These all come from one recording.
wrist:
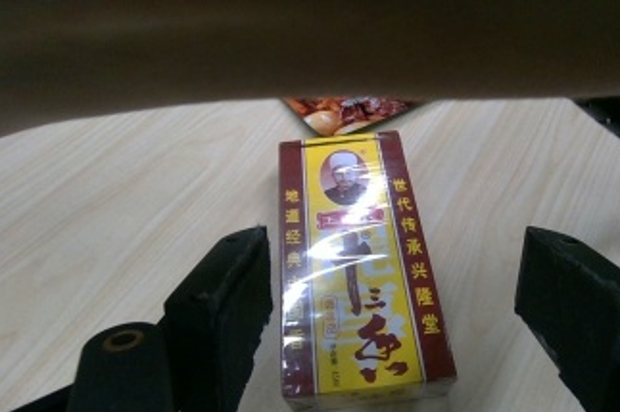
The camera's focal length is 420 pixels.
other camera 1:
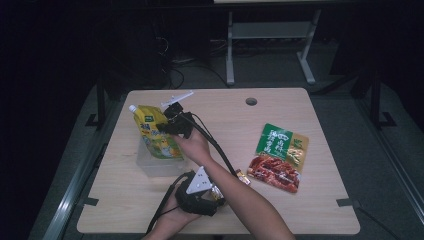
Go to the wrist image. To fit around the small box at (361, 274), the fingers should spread 5.6cm.
